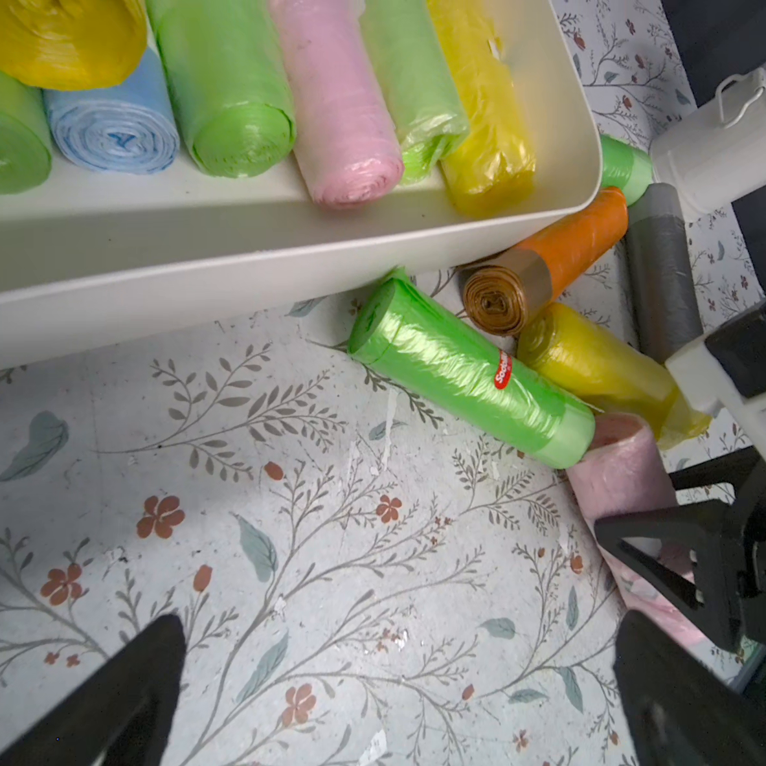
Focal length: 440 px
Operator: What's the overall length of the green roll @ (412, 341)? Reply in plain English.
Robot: It comes to about 0.145 m.
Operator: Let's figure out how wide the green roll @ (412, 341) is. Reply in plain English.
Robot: roughly 0.039 m
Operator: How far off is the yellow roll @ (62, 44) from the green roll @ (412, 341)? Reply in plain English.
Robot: The distance is about 0.153 m.
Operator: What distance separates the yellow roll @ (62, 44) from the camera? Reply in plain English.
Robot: Depth: 0.134 m.
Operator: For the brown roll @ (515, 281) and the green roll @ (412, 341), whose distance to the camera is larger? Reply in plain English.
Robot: The brown roll is further away.
